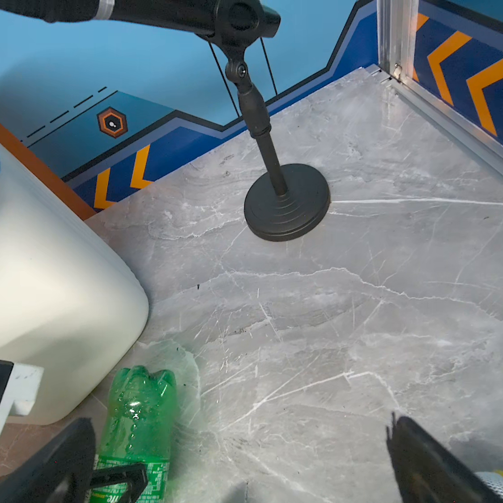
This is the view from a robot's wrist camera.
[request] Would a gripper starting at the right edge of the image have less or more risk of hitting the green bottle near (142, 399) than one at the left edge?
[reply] Less.
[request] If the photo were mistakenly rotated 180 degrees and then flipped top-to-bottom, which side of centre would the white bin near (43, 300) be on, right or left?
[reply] Right.
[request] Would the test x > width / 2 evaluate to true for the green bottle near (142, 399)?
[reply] No.
